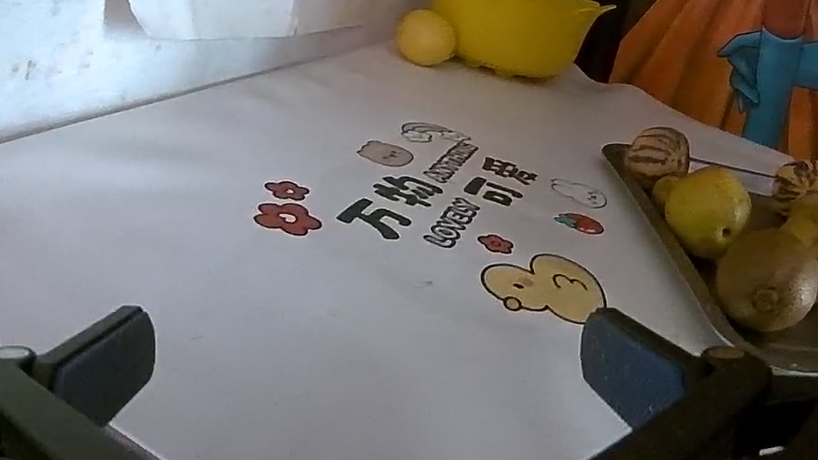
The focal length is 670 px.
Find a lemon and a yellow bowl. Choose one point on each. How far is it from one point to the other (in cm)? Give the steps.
Lemon: at (424, 36), depth ≈ 66.2 cm
Yellow bowl: at (514, 32), depth ≈ 67.4 cm
Difference across the image ≈ 9.5 cm
Depth difference = 67.4 - 66.2 = 1.2 cm
Total distance = √(difference across the image² + depth difference²) = √(9.5² + 1.2²) = 9.6 cm
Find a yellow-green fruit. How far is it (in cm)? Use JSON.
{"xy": [710, 207], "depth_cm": 35.0}
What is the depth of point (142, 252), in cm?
25.6
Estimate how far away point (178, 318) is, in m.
0.224
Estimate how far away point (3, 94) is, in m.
0.301
